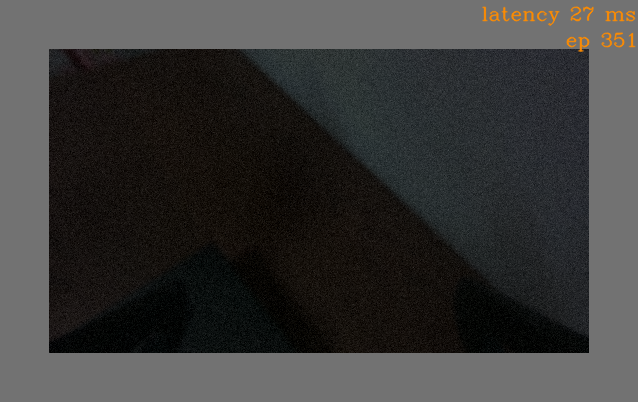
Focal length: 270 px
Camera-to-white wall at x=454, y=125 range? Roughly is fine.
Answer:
0.43m
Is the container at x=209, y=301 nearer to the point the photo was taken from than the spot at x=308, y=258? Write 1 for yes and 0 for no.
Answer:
1
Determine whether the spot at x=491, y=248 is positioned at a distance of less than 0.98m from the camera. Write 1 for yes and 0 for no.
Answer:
1
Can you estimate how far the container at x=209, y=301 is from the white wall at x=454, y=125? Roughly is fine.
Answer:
0.43m
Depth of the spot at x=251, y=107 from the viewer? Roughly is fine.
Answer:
0.68m
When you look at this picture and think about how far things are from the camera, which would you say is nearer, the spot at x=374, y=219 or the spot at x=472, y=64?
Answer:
the spot at x=472, y=64
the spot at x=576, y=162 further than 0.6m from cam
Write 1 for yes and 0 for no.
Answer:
0
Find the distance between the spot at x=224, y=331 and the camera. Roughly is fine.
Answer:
0.32m
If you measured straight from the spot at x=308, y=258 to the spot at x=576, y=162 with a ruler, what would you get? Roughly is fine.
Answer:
0.38m
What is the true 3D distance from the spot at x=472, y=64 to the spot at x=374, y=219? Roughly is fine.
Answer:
0.29m
